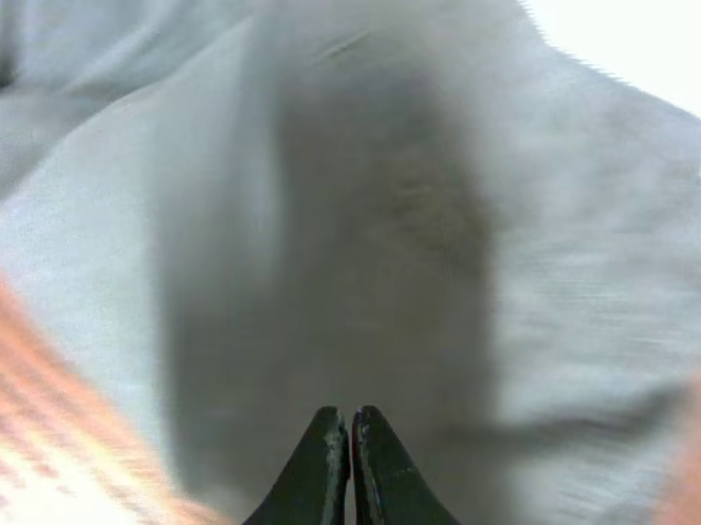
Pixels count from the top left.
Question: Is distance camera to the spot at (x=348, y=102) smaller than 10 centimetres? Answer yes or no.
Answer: no

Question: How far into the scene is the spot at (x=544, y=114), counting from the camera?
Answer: 21.4 centimetres

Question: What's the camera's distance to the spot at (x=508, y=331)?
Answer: 18.9 centimetres

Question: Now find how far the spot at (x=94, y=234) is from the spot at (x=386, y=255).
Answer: 10.5 centimetres

